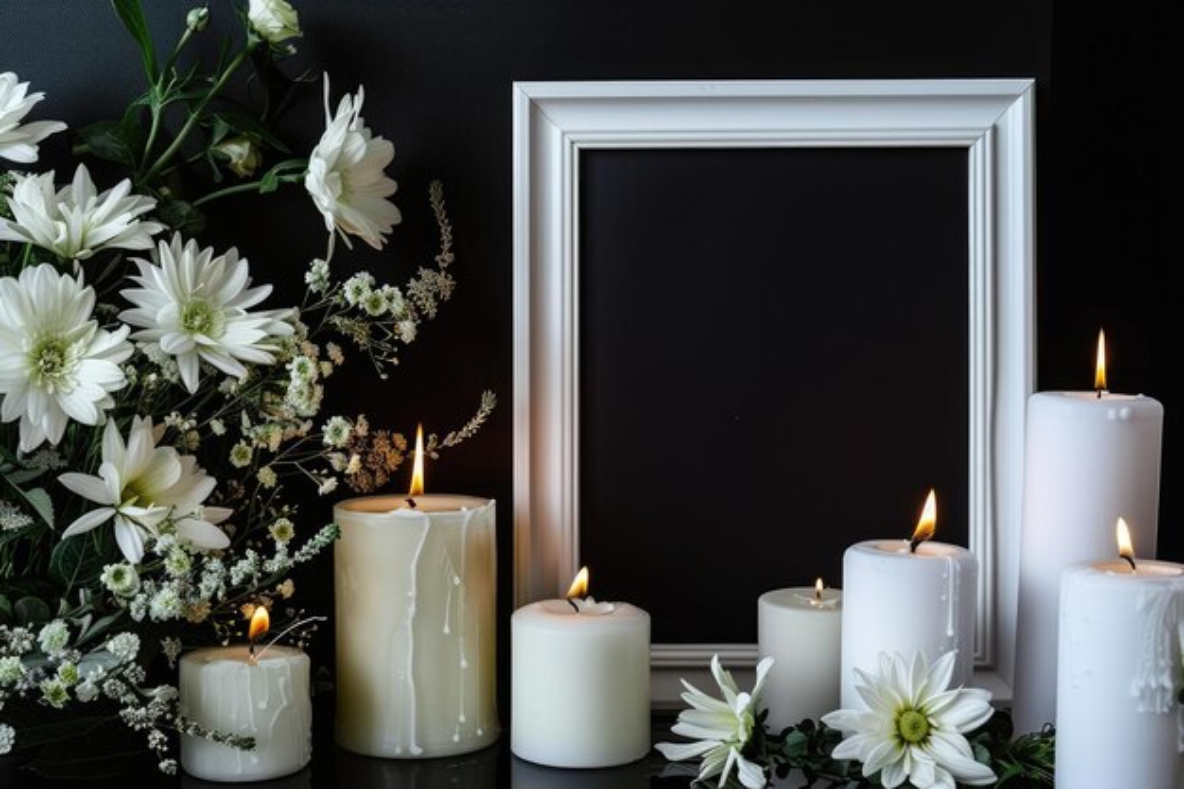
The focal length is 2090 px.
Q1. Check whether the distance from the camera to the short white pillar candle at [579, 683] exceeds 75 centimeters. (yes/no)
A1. Yes

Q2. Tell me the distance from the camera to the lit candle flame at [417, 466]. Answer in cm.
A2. 112.0 centimeters

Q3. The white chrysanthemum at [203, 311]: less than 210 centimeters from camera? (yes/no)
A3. Yes

